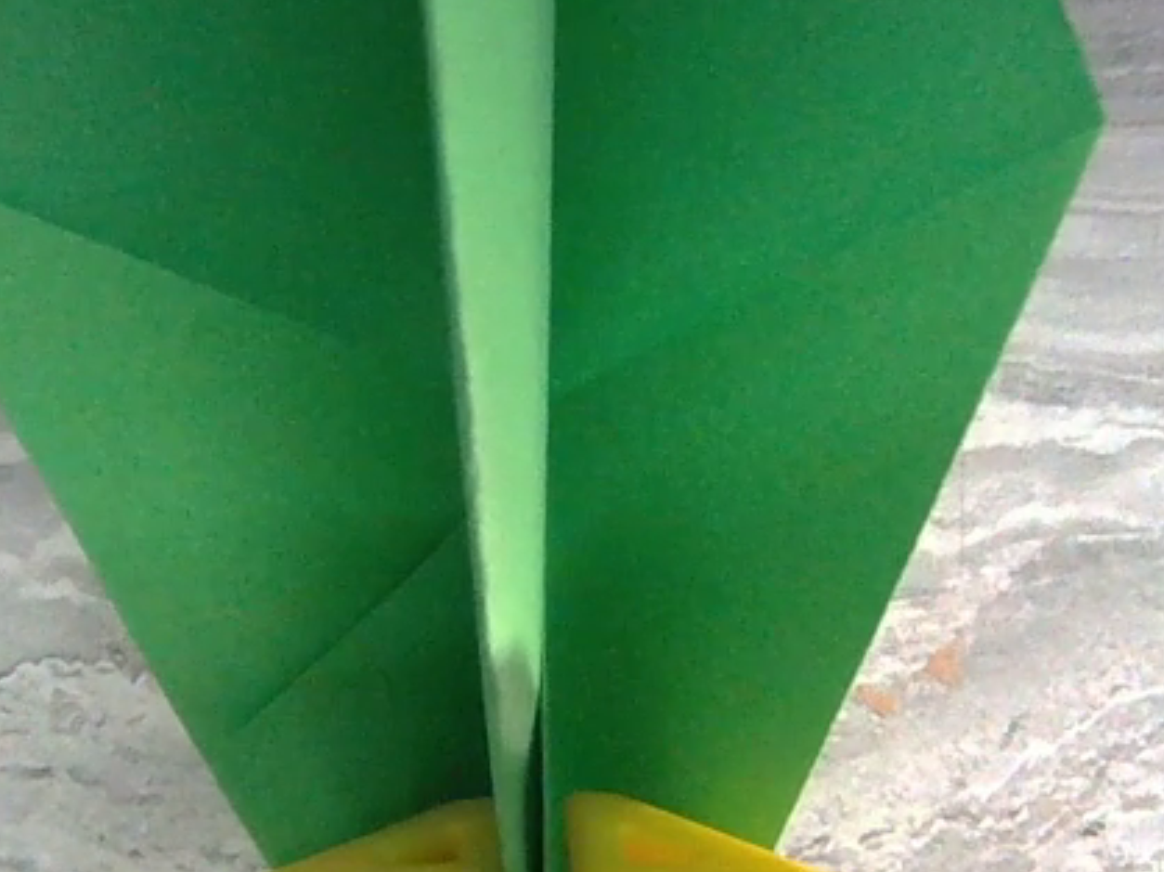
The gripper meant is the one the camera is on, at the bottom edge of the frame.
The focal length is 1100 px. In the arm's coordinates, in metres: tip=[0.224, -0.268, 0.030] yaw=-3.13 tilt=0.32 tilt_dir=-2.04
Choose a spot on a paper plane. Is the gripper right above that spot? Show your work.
Paper plane: pixel (176, 332)
Where the gripper would land: (511, 770)
Gap right in the image ≈ -0.027 m
Gap up in the image ≈ 0.044 m
Image right, in the arm's axes = (cos(yaw), sin(yaw)) = (cos(-3.13), sin(-3.13)) = (-1.000, -0.012)
Image up, in the arm's axes = (-sin(yaw), cos(yaw)) = (0.012, -1.000)
Move = gap right × image right + gap up × image up = -0.027 × (-1.000, -0.012) + 0.044 × (0.012, -1.000) = (0.028, -0.044) m
New position = tip + move = (0.224, -0.268) + (0.028, -0.044) = (0.252, -0.312) m
Length of the move = √(0.028² + (-0.044)²) = 0.052 m
Lined up (within 0.02 m)? 0.052 ≥ 0.02, so no
